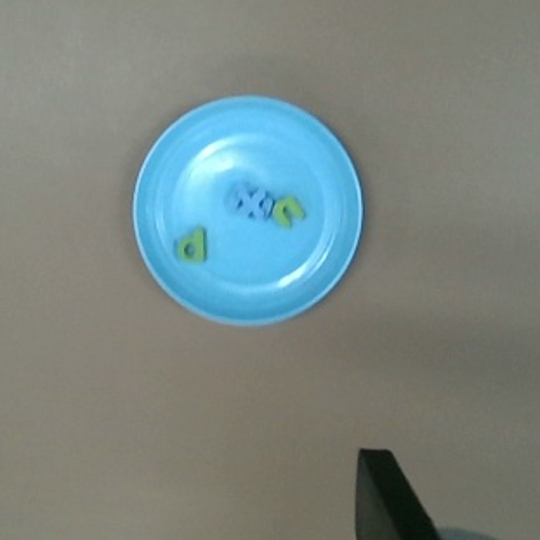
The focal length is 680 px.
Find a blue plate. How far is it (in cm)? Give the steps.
Pixel: (247, 200)
Edge pixels: (134, 210), (362, 210)
Apparent size = 362 - 134 = 228 px
True size ~ 19.9 cm
Depth = focal length * true size / apparent size = 680 * 19.9 / 228 = 59.4 cm
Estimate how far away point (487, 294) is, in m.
0.59
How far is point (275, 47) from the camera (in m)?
0.59
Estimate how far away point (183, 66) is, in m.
0.60
